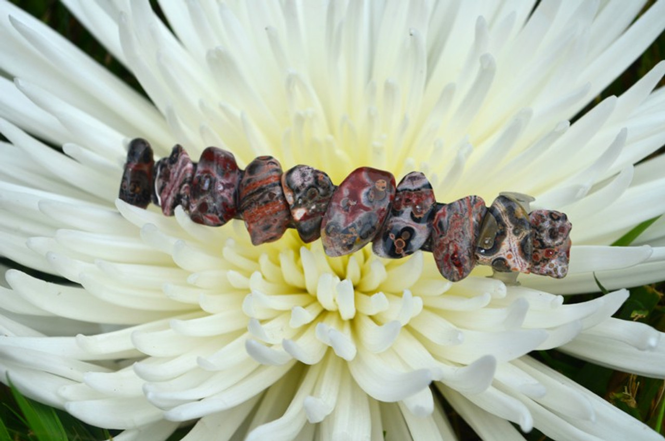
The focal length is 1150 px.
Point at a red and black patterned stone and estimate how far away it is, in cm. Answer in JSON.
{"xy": [357, 210], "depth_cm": 22.4}
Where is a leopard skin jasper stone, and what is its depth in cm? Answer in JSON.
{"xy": [407, 218], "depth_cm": 22.5}
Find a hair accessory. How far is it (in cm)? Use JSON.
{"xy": [353, 211], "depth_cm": 22.4}
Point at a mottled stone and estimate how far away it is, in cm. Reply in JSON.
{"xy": [264, 200], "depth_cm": 22.9}
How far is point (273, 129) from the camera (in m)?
0.25
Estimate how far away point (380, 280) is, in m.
0.23
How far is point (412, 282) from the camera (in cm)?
22.4
